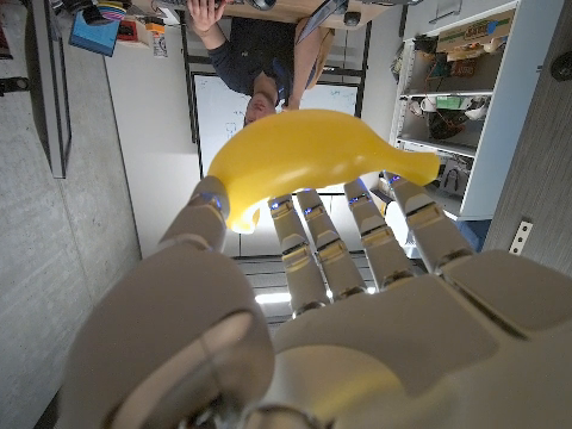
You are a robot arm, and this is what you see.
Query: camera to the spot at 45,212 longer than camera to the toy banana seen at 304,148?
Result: yes
